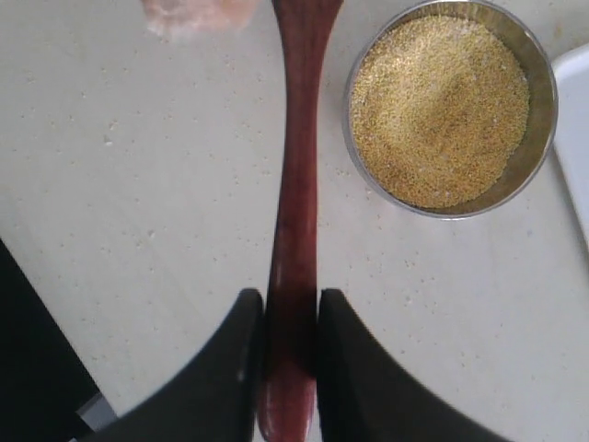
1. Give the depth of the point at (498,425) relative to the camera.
0.379 metres
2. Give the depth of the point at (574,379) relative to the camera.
0.383 metres
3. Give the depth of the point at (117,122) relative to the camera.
0.329 metres
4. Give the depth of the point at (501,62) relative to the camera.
0.310 metres
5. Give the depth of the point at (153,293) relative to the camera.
0.340 metres
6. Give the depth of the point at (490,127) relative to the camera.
0.322 metres
